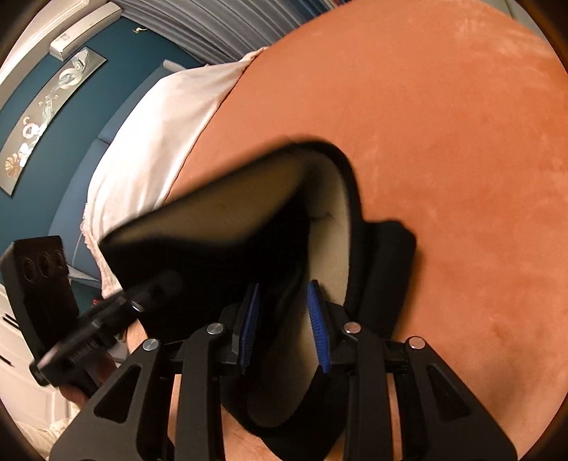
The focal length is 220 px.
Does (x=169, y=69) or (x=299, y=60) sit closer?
(x=299, y=60)

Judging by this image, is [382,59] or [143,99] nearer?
[382,59]

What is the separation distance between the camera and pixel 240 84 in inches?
32.25

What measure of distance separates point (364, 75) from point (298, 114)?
0.383 ft

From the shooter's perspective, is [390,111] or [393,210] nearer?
[393,210]

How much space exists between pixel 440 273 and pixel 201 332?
12.2cm

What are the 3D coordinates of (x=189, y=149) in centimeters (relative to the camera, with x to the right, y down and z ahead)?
(-36.7, -32.3, 76.3)

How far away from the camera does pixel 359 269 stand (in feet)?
0.352

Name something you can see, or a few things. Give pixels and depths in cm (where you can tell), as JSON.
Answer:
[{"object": "pants", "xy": [220, 220]}, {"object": "white sheet", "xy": [153, 141], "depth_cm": 71.2}]

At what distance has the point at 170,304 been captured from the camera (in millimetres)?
107

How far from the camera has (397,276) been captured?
0.103m

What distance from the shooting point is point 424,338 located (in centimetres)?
8.9

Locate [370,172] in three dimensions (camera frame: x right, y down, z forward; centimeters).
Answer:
(7.1, -4.7, 16.2)

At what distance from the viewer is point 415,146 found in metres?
0.140

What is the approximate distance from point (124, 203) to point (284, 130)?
736 mm

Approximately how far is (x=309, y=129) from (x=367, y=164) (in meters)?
0.121

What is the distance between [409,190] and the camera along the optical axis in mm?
132

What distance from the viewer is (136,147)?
0.713 metres
